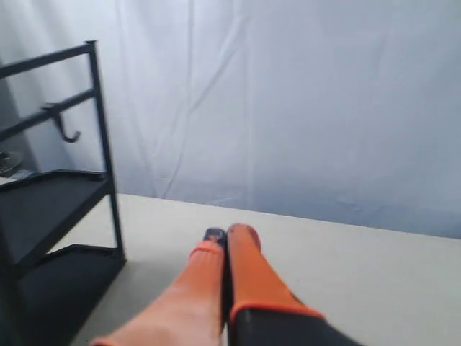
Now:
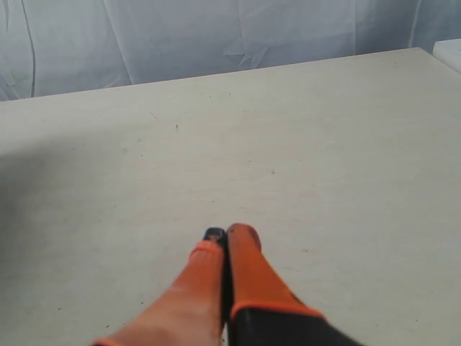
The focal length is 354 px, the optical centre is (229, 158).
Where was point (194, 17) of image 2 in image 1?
[317, 167]
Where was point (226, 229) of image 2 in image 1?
on the gripper
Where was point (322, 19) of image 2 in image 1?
[442, 196]
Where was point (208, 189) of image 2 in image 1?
out of view
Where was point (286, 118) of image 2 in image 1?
[390, 304]
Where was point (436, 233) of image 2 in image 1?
out of view
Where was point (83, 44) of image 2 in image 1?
[220, 165]
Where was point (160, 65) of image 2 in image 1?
[277, 194]
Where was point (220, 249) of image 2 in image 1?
on the gripper
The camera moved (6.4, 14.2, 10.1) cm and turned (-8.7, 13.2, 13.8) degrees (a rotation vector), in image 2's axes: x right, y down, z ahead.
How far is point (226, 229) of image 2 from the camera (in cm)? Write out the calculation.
In image 1: it moves with the camera, so can't triangulate
Depth ≈ 11.0 cm
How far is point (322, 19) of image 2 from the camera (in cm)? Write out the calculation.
In image 1: (442, 196)
Lens distortion: small
Corrected for the turn = (442, 196) rotated by (8.7, -13.2, -13.8) degrees = (341, 104)
Disparity in y = 104 − 19 = 85 px
Pixels from centre = 104 − 158 = -54 px
Depth = (focal length × move down − pixels from centre × move ahead) / disparity = (354 × 14.2 − (-54) × 10.1) / 85 = (5026.8 − (-545.4)) / 85 = 5572.2 / 85 = 65.6 cm
